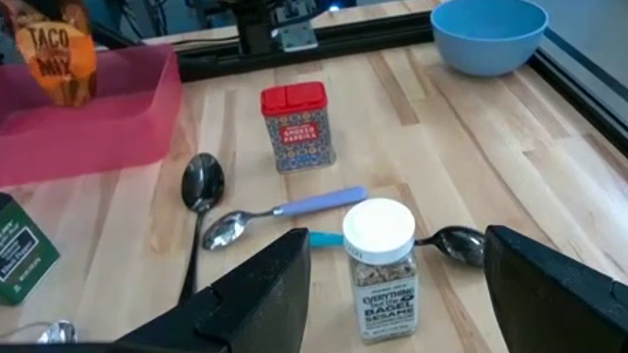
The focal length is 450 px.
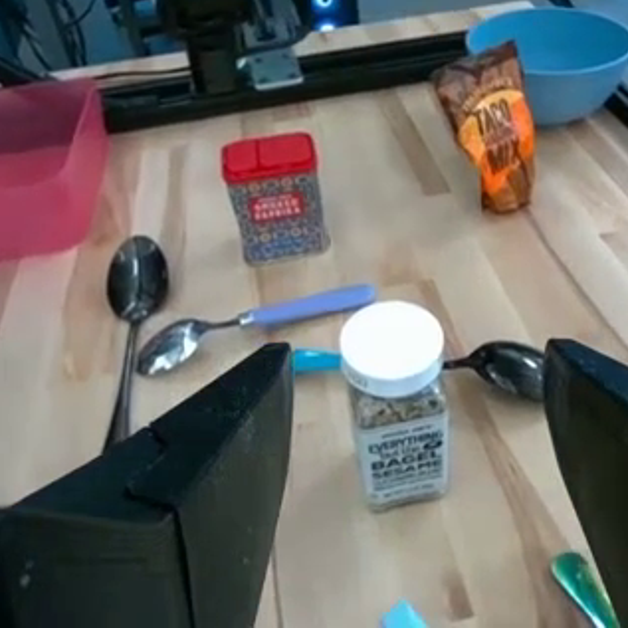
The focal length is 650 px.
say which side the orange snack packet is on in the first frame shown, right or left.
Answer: left
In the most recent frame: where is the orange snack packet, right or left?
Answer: right
